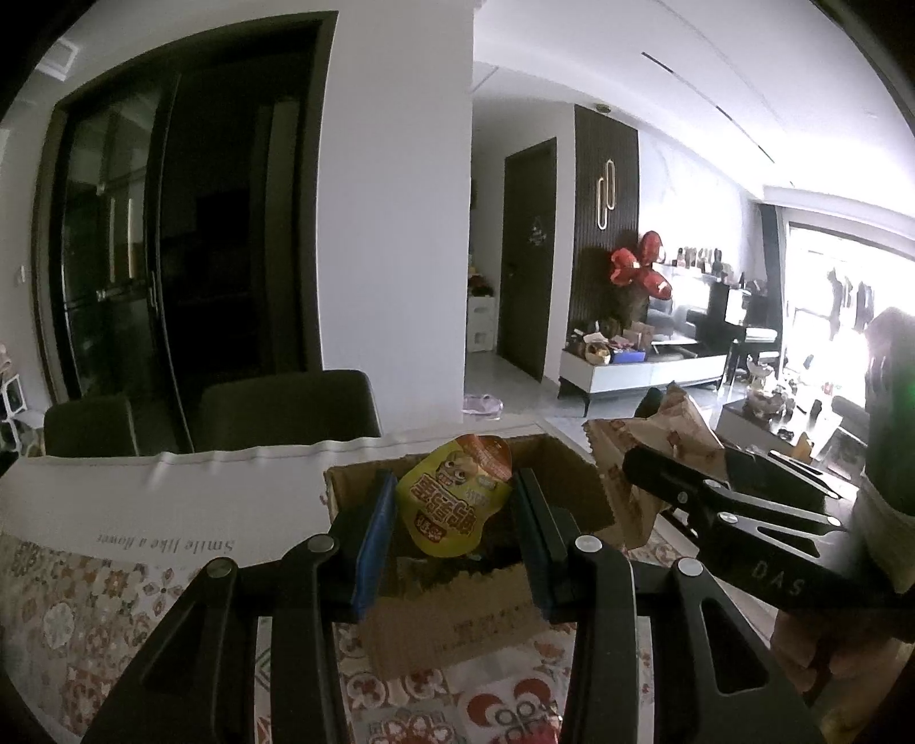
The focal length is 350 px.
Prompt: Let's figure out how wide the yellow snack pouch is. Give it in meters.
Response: 0.030 m

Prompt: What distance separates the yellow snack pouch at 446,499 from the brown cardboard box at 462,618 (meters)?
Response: 0.161 m

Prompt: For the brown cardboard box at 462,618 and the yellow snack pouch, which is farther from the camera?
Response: the brown cardboard box

